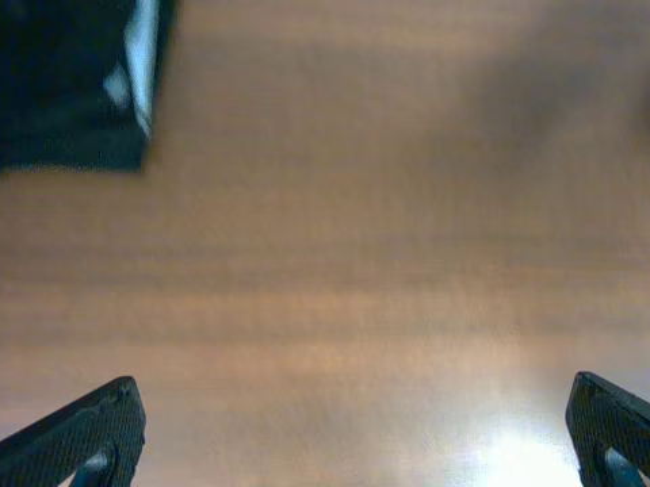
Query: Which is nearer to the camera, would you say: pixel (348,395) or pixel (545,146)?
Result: I'd say pixel (348,395).
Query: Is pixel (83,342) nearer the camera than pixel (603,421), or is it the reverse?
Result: Should be pixel (603,421).
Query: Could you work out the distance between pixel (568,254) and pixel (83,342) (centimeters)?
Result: Around 50cm, point to point.
